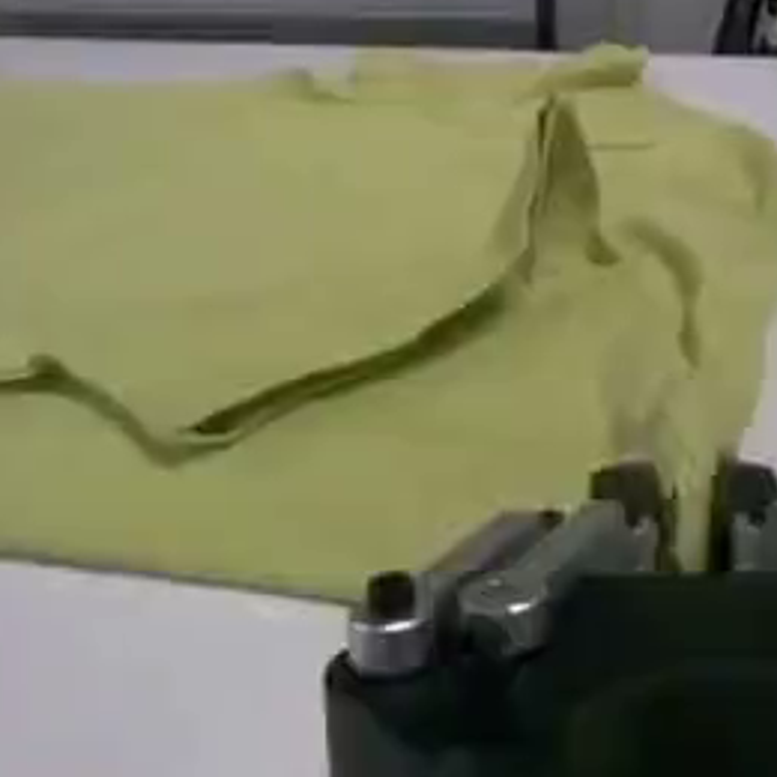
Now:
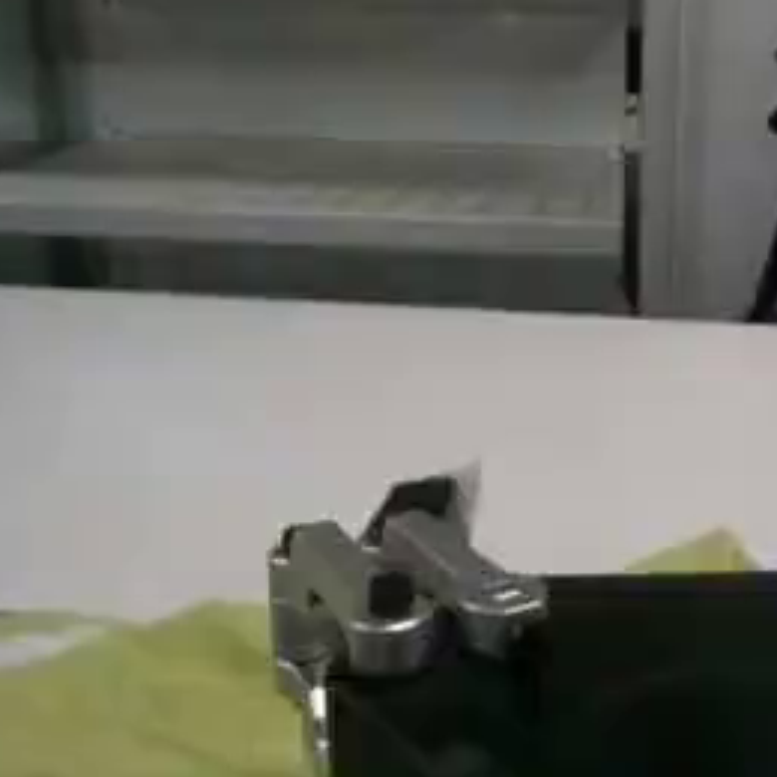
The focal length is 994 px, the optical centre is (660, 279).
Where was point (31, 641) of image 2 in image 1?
out of view
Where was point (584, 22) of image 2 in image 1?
out of view
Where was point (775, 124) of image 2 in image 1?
out of view
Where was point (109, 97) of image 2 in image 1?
out of view
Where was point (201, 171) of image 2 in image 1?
out of view
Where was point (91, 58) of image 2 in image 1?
out of view
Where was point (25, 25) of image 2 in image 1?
out of view
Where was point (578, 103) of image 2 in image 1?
out of view
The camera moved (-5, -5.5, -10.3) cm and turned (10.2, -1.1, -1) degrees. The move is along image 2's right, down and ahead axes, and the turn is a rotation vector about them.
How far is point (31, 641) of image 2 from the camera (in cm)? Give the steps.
In image 1: out of view, so can't triangulate
Depth by eye ≈ 34.5 cm
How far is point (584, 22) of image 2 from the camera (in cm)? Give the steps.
In image 1: out of view, so can't triangulate
Depth by eye ≈ 141.5 cm
